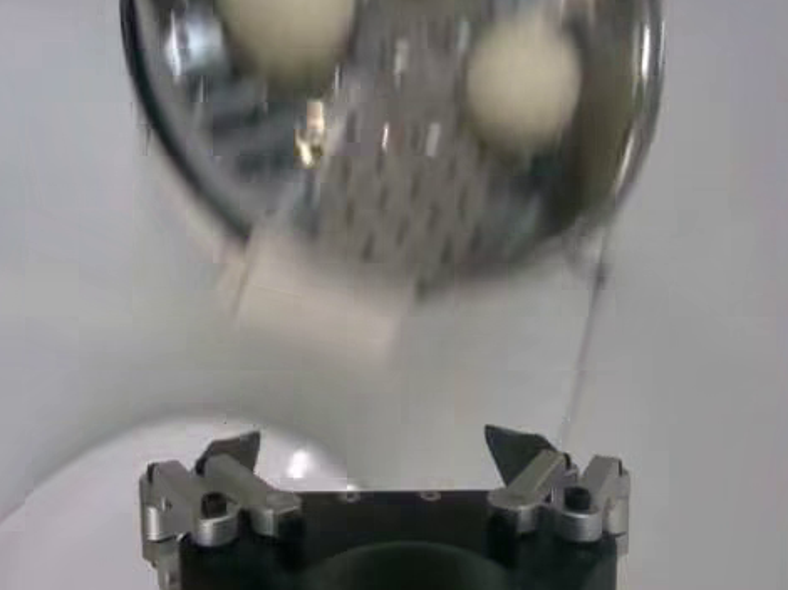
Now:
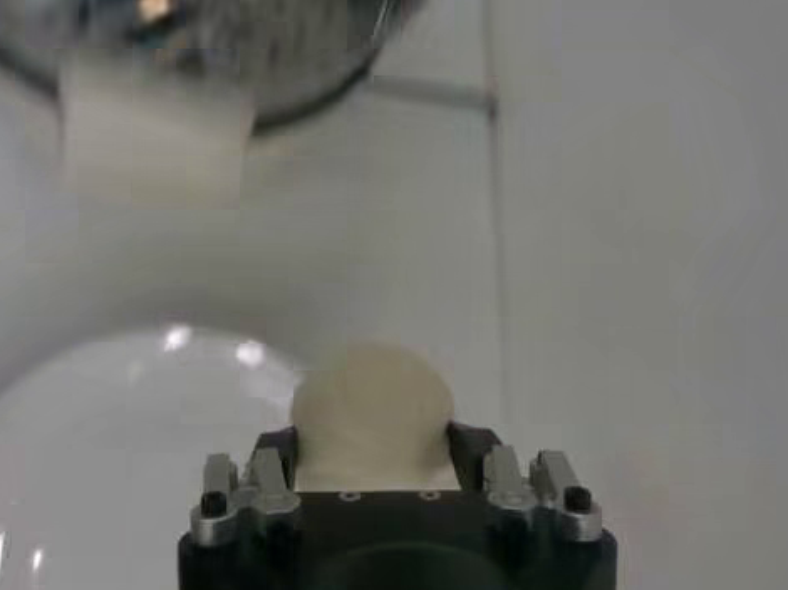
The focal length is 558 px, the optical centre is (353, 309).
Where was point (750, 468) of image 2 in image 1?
out of view
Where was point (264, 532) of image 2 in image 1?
on the gripper
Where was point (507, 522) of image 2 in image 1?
on the gripper
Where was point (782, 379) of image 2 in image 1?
out of view
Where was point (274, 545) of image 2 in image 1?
on the gripper
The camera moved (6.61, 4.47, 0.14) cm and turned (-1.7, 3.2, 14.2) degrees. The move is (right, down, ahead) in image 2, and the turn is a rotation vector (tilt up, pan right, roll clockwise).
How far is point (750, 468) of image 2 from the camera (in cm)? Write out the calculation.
In image 1: out of view, so can't triangulate
Depth by eye ≈ 35.2 cm
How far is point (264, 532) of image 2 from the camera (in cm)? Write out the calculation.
In image 1: it moves with the camera, so can't triangulate
Depth by eye ≈ 14.4 cm
